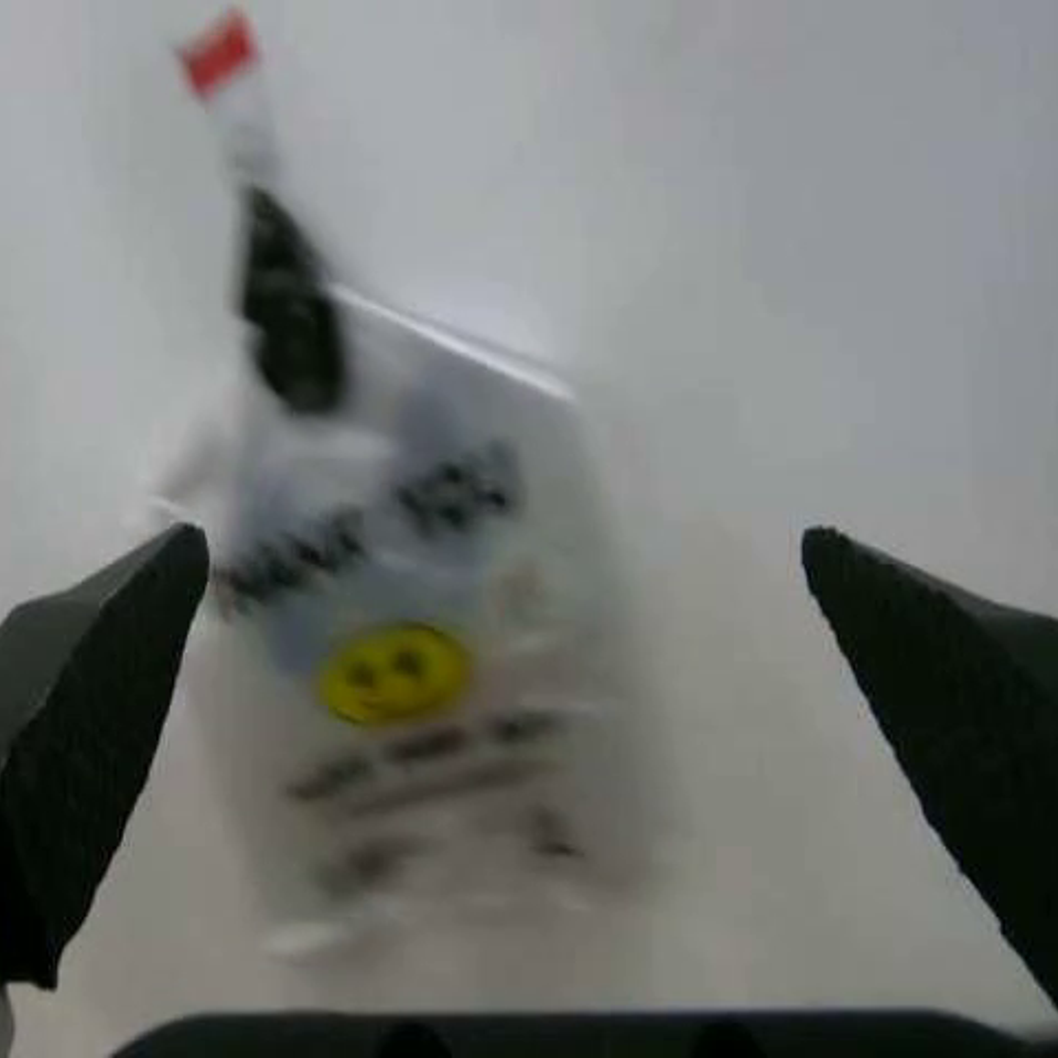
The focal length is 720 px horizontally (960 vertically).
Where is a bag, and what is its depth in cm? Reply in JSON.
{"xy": [413, 640], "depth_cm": 50.3}
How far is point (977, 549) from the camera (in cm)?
42.2
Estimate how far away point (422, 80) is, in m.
0.441
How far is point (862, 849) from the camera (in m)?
0.480
